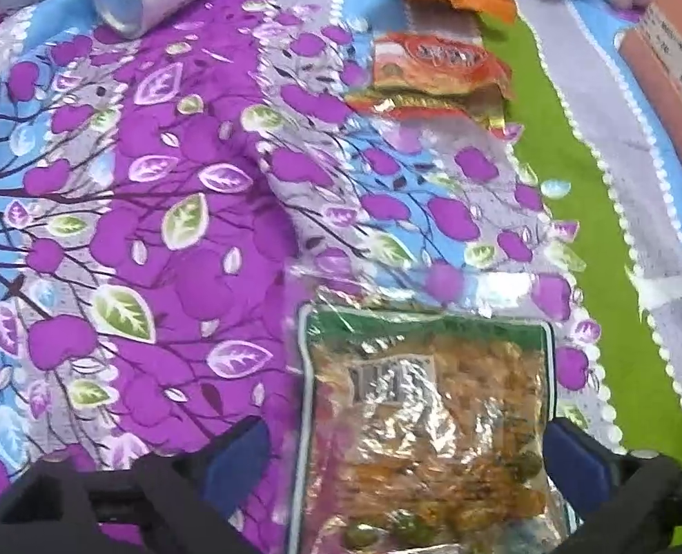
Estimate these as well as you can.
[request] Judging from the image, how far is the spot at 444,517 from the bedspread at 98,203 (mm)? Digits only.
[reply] 183
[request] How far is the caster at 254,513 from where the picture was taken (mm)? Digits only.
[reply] No caster in this image
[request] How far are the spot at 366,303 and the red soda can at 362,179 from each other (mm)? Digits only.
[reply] Not in view
